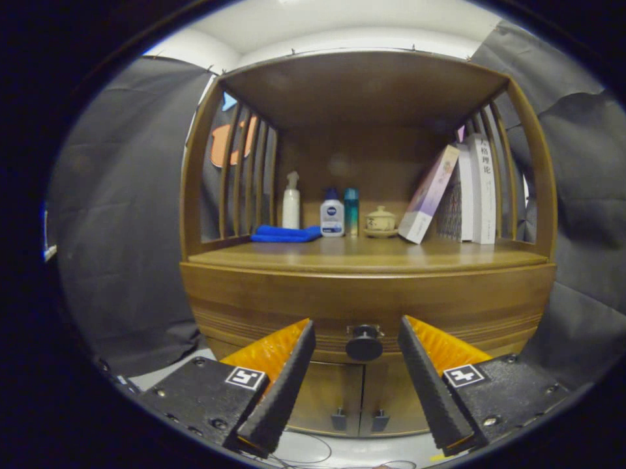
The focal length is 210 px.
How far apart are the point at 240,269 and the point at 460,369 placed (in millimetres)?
253

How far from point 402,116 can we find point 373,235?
1.244ft

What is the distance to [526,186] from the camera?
1.839ft

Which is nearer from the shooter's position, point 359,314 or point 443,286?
point 443,286

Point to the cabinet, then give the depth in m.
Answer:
(193, 213), 0.295 m

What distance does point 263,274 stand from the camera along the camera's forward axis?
24.0cm

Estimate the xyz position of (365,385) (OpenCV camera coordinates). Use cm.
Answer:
(5.8, 25.0, 21.6)

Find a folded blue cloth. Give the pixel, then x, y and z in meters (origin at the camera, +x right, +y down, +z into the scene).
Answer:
(285, 233), at (-0.062, -0.003, 0.461)

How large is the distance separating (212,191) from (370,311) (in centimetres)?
102.2

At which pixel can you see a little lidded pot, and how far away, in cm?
(381, 220), 46.1 cm

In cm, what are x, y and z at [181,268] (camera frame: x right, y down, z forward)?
(-20.7, 5.6, 27.1)

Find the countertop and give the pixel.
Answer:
[364,255]

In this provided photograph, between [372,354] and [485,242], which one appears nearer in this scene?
[372,354]

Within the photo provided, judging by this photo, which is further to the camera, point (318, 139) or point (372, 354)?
point (318, 139)

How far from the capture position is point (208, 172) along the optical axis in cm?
96.1

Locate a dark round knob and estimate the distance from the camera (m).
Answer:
(364,342), 0.167 m

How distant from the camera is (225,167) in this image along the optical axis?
36.4cm

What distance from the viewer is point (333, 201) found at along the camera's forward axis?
1.720 ft

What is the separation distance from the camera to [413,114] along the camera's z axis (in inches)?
16.23

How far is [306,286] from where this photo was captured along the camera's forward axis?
0.744 feet

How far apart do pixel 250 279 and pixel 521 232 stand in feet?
3.45

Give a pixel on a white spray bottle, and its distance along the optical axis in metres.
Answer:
[291, 202], 0.551 metres

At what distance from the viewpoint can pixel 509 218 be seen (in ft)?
0.82
